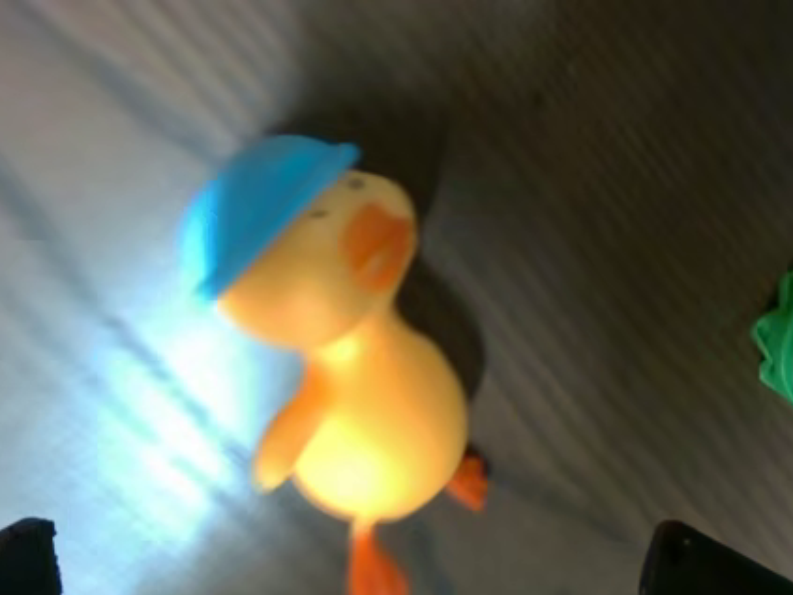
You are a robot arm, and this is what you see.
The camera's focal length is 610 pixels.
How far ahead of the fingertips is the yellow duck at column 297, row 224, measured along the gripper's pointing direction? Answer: Estimated 0.057 m.
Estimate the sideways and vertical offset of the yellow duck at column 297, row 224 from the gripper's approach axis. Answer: Move the gripper 0.009 m to the left and 0.037 m up.
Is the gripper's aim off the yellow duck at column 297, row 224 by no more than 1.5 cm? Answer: no
